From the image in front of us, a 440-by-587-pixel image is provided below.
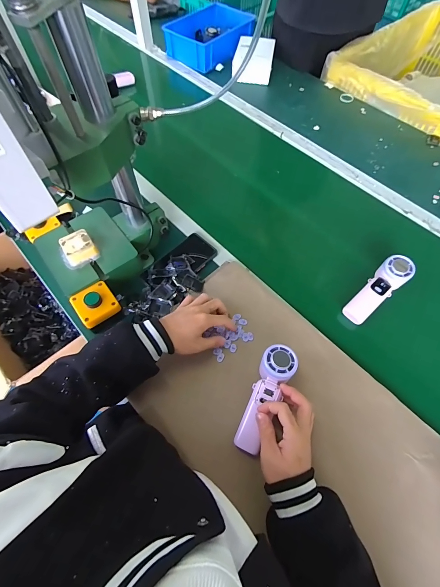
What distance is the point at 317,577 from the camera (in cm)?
32.2

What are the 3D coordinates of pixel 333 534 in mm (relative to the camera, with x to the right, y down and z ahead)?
(139, 293, 347)

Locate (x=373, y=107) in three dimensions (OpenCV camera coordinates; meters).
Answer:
(0.482, -0.583, 0.894)

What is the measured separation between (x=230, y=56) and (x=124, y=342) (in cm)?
102.1

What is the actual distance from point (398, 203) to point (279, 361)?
1.787ft

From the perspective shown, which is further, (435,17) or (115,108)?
(435,17)

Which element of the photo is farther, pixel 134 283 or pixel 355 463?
pixel 134 283

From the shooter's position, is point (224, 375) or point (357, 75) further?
point (357, 75)

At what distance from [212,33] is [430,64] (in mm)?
933

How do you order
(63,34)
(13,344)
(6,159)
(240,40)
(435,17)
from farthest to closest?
(435,17) → (240,40) → (13,344) → (63,34) → (6,159)

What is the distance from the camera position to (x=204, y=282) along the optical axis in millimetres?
581

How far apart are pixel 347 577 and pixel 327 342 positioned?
11.94 inches

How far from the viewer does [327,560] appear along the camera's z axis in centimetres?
33.0

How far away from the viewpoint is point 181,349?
1.499 ft

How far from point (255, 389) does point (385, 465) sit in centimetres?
23.2

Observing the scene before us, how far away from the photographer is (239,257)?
106.5 cm

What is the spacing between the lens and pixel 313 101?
0.897 m

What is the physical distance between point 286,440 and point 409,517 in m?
0.225

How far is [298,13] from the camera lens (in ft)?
2.873

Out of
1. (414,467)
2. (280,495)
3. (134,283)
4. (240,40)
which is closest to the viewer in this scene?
(280,495)

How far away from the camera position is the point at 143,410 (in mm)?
469

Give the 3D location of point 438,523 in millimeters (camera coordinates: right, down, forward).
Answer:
(313, 329, 407)

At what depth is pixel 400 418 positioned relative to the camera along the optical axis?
18.04 inches
